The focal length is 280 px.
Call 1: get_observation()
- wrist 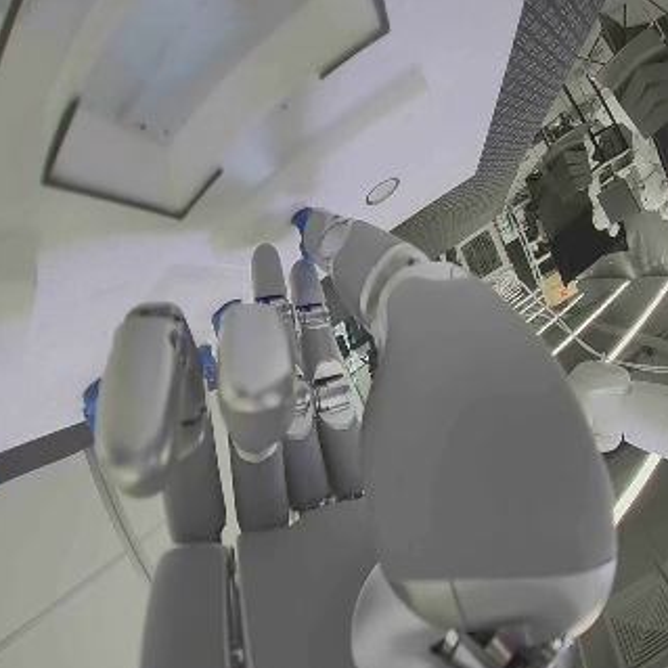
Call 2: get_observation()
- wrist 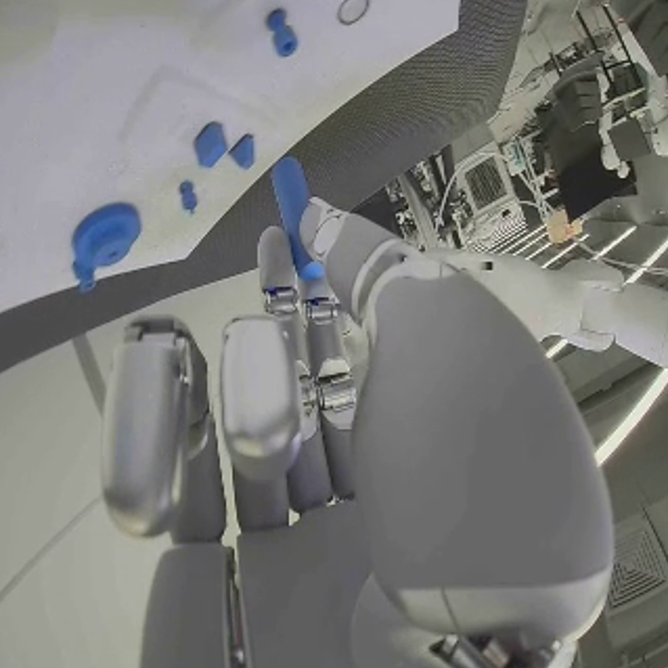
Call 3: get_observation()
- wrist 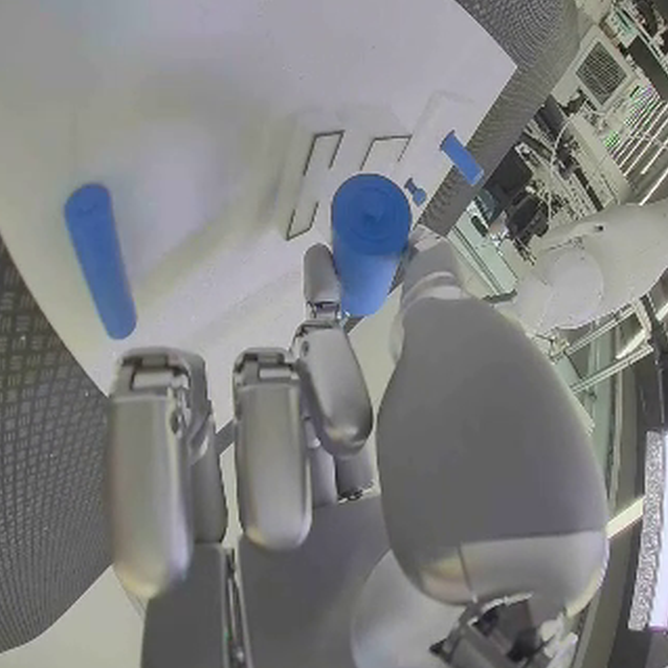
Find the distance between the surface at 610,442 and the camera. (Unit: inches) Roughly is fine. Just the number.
66

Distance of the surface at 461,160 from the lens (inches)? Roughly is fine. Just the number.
8

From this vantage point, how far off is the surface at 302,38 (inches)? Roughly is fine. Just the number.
3

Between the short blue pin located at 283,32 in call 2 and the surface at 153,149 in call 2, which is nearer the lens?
short blue pin located at 283,32 in call 2

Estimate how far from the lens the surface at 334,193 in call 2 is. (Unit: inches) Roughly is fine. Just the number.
18

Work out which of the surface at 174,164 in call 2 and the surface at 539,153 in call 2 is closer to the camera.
surface at 174,164 in call 2

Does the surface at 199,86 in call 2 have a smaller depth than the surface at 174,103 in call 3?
No

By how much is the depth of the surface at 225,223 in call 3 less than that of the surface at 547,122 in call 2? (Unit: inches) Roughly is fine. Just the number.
67

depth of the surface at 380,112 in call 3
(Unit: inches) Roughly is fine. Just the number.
6

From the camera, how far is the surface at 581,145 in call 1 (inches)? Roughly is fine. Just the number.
48

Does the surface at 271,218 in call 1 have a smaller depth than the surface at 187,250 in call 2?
Yes

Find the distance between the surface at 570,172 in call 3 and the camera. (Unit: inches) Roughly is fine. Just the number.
20

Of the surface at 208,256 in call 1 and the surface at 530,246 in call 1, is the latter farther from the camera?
Yes

